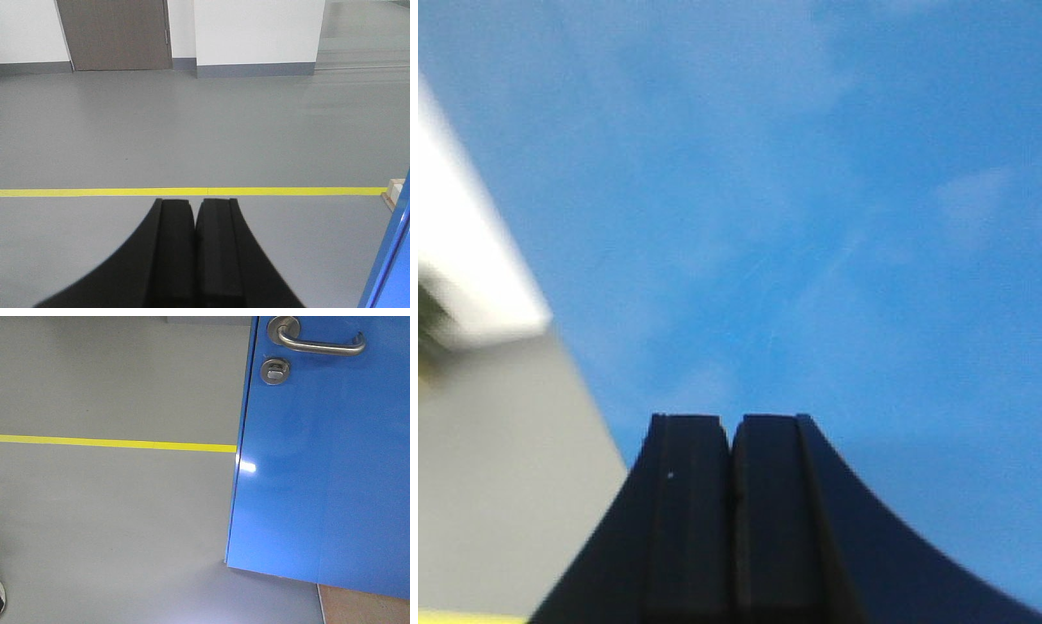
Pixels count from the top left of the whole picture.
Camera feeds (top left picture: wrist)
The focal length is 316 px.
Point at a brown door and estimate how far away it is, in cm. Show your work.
Pixel: (115, 35)
Endpoints: (64, 35), (169, 34)
Size in pixels = √((169 - 64)² + (35 - 34)²) = 105 px
Actual size ≈ 90.5 cm
Depth = focal length × actual size / size in pixels = 316 × 90.5 / 105 = 272.4 cm
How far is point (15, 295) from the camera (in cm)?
105.6
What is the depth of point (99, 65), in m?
2.876
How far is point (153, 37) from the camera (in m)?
2.714
